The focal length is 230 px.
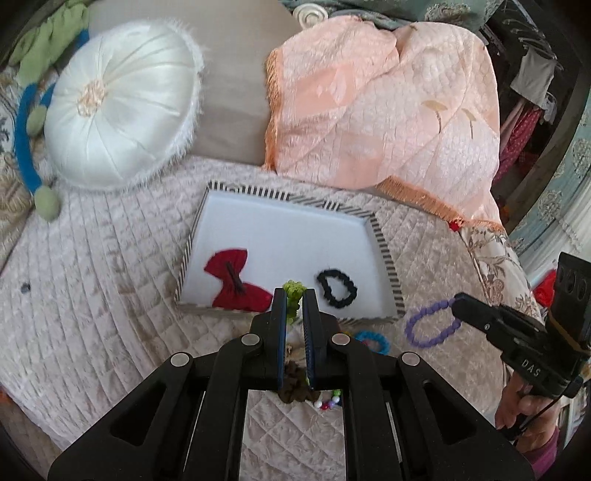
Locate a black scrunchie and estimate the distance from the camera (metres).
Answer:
[336,292], 0.346 metres

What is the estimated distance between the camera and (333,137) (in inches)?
18.47

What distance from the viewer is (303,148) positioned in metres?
0.467

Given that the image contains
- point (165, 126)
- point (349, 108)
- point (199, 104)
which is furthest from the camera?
point (349, 108)

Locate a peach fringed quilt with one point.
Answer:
(388, 103)

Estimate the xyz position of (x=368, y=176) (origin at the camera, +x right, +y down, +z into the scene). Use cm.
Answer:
(17.9, -15.7, 50.5)

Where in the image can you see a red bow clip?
(236, 283)

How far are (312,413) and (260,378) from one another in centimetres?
22.7

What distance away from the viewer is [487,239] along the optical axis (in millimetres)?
579

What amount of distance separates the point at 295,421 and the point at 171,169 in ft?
1.651

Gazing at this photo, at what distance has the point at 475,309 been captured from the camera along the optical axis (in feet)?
0.456

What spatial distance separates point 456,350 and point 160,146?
2.250 ft

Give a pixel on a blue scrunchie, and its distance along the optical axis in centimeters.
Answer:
[373, 339], 30.8 centimeters

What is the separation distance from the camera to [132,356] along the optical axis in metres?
0.200

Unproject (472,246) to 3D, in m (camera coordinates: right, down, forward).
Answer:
(0.627, 0.014, 0.612)

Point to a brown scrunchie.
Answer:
(295, 388)

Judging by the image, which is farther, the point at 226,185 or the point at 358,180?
the point at 358,180

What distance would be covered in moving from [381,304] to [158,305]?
34.2 cm

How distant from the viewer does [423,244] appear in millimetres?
507

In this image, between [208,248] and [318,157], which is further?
[318,157]

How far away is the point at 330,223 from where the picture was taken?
44.1cm

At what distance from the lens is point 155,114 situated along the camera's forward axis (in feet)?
0.962

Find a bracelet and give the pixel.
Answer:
[430,327]
